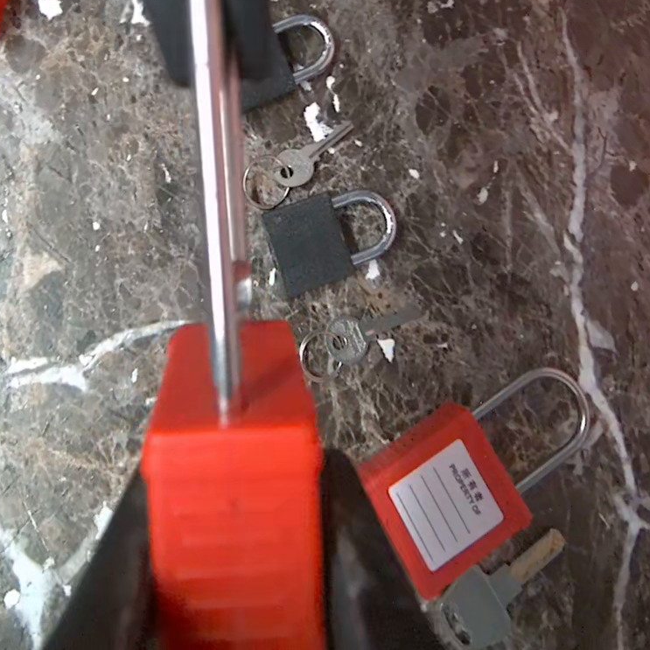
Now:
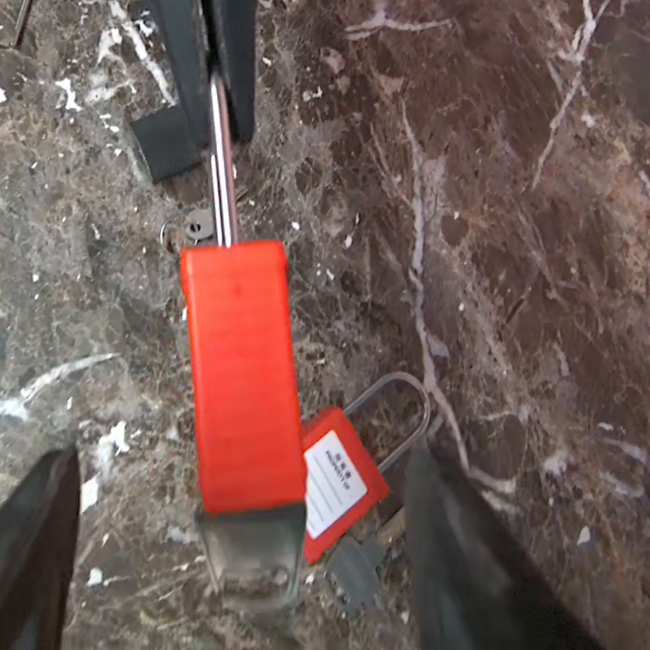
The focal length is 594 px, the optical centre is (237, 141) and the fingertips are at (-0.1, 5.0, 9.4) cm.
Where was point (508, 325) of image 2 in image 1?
out of view
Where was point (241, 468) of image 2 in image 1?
out of view
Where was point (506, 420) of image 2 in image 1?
out of view
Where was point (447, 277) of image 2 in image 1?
[616, 247]
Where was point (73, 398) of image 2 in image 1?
[138, 370]
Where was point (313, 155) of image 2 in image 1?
[440, 83]
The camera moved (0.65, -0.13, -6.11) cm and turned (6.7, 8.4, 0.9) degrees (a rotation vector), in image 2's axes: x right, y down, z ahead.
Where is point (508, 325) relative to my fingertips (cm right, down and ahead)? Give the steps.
In image 1: out of view, so can't triangulate
Estimated depth ≈ 31.1 cm
Right of the camera ≈ 14.2 cm
Down from the camera ≈ 9.0 cm
Offset = (right, down, depth) − fingertips = (14.2, 9.0, 31.1) − (-0.1, 5.0, 9.4) = (14.3, 4.0, 21.7) cm
Is that point where the fingertips would close? no
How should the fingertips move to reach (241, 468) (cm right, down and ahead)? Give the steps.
In image 1: out of view, so can't triangulate
Estimated depth ≈ 11.0 cm
Right of the camera ≈ 0.1 cm
Down from the camera ≈ 5.7 cm
Offset = (right, down, depth) − fingertips = (0.1, 5.7, 11.0) − (-0.1, 5.0, 9.4) = (0.2, 0.7, 1.6) cm
Is that point where the fingertips would close? maybe
